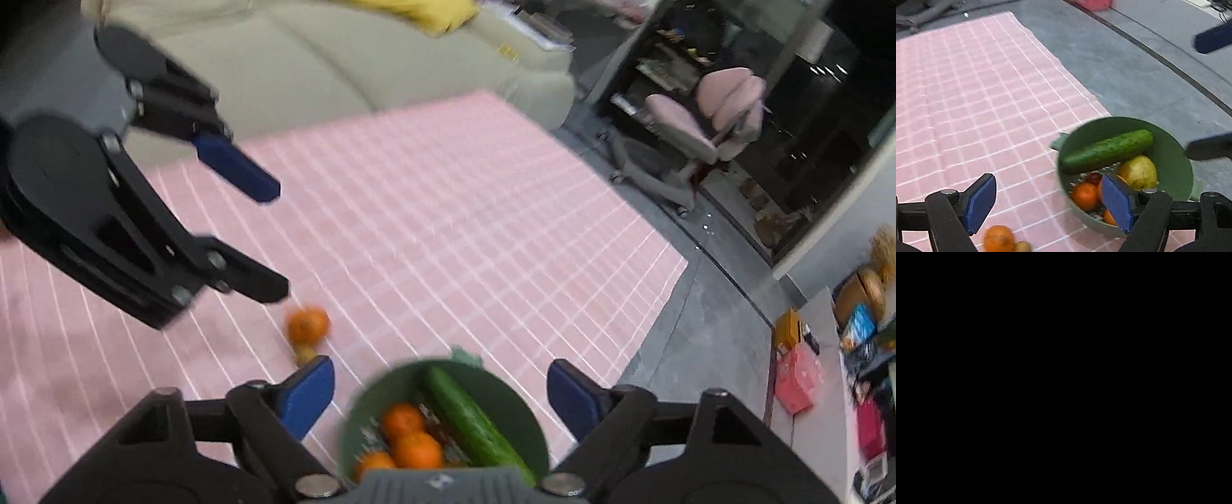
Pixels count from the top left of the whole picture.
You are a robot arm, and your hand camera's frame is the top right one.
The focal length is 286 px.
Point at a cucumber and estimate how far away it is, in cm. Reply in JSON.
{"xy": [1108, 151], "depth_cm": 38.9}
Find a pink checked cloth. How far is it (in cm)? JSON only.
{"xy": [941, 101], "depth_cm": 60.4}
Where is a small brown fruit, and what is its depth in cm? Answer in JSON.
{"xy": [1023, 248], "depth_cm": 34.6}
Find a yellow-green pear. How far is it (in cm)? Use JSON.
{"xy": [1138, 171], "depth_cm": 39.2}
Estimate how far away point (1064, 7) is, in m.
2.084
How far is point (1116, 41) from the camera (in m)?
1.667
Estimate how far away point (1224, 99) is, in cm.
126.2
